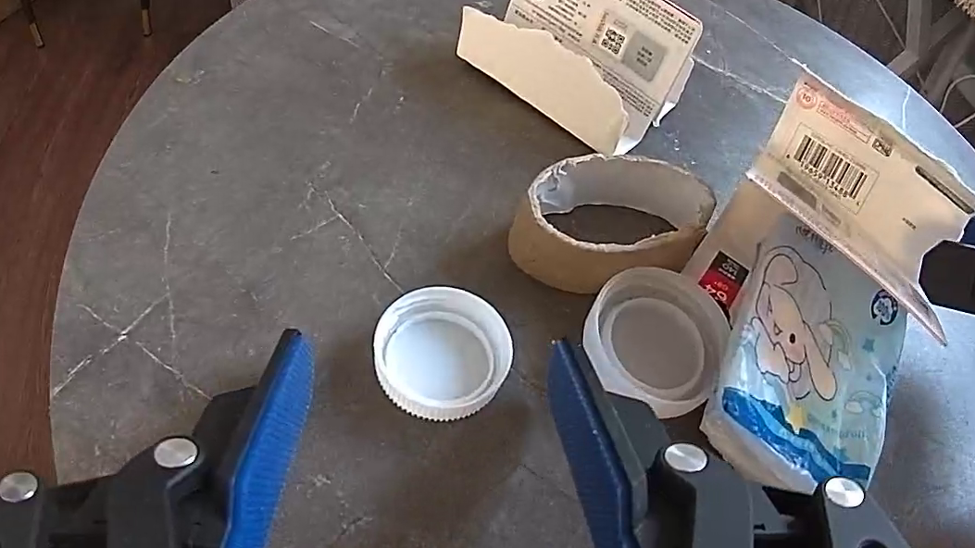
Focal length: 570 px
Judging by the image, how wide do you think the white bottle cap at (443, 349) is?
The estimated width of the white bottle cap at (443, 349) is 3.2 cm.

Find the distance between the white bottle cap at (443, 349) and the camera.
Seen from the camera, the white bottle cap at (443, 349) lies at a depth of 12.9 cm.

